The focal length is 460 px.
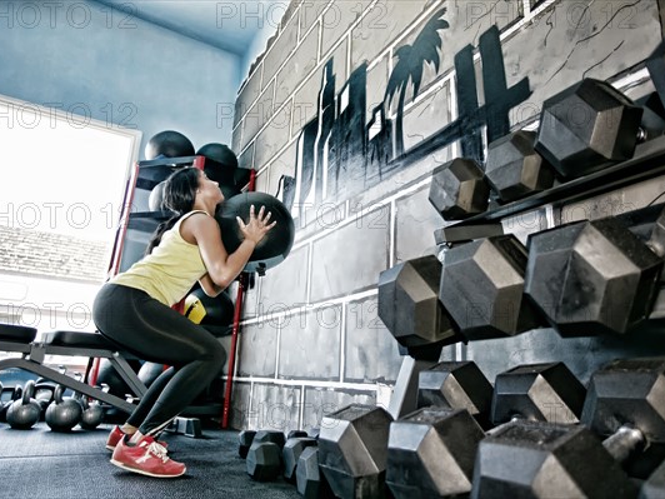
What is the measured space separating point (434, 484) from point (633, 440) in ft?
0.74

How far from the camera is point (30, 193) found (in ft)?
10.1

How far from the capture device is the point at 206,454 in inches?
60.3

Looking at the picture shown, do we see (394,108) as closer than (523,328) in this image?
No

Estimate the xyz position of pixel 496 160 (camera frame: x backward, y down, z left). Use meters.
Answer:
(-0.77, -0.15, -0.28)

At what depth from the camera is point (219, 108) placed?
12.4 ft

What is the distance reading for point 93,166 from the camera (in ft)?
11.0

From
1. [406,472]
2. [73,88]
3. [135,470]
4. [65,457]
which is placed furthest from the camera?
[73,88]

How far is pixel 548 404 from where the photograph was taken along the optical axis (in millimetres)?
641

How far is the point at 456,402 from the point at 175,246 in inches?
40.1

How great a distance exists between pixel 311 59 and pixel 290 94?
0.27 m

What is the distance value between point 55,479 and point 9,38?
3254 mm

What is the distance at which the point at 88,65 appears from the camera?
3.40 m

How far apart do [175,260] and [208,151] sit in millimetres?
1585

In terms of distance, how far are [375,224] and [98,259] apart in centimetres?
253

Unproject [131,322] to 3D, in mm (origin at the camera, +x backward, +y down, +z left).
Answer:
(-1297, 204, 563)

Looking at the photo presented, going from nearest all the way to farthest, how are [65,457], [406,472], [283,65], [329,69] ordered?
[406,472] → [65,457] → [329,69] → [283,65]

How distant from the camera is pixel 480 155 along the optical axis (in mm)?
1091

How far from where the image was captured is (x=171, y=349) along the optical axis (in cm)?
132

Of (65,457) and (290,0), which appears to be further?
(290,0)

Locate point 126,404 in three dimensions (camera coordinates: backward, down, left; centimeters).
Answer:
(-207, 70, 92)

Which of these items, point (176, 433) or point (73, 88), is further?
point (73, 88)

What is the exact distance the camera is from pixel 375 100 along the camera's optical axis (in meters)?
1.62
